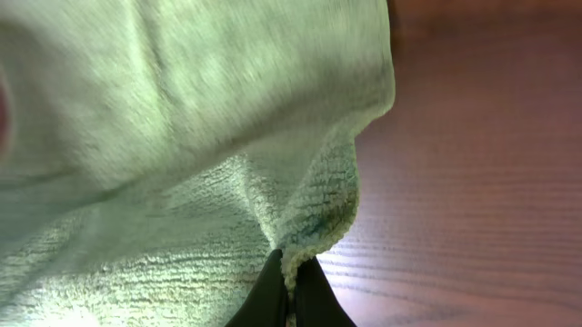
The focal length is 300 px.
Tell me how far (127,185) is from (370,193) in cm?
17.8

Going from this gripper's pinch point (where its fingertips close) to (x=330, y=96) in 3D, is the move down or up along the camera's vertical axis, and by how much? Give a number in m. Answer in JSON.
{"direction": "up", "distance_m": 0.075}

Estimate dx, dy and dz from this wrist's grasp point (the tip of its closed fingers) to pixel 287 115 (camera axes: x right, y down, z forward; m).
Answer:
(0.000, -0.064, 0.093)

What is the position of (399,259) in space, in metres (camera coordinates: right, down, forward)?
(0.076, 0.066, 0.201)

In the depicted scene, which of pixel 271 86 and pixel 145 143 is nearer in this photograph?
pixel 271 86

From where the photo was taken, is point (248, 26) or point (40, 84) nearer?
point (248, 26)

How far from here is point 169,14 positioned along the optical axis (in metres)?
0.19

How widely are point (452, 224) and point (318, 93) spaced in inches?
4.66

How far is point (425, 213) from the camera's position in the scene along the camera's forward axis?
0.19m

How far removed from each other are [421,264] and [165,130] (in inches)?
7.82

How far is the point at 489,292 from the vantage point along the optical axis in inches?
7.54

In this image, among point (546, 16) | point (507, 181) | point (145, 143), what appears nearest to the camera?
point (546, 16)

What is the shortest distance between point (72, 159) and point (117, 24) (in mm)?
111

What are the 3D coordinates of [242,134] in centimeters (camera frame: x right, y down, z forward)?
(-3.0, -1.8, 19.5)

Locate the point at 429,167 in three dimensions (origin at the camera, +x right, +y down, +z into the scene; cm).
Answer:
(8.7, 0.3, 18.0)

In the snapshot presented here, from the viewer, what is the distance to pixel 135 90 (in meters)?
0.21

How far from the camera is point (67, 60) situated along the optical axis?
0.21 m

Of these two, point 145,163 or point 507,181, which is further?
point 145,163

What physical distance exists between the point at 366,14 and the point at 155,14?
0.13 m

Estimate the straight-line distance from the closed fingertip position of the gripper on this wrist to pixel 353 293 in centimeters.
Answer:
14.5

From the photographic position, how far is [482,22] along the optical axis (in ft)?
0.51

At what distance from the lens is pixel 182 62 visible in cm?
19.2

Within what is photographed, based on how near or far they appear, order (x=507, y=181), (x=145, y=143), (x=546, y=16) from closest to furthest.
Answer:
(x=546, y=16)
(x=507, y=181)
(x=145, y=143)

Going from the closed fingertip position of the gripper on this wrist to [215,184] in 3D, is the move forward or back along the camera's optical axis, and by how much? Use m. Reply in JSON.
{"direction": "forward", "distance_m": 0.100}

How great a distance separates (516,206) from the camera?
174mm

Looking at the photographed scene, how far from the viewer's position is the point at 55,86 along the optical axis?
0.729ft

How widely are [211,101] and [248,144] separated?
38 millimetres
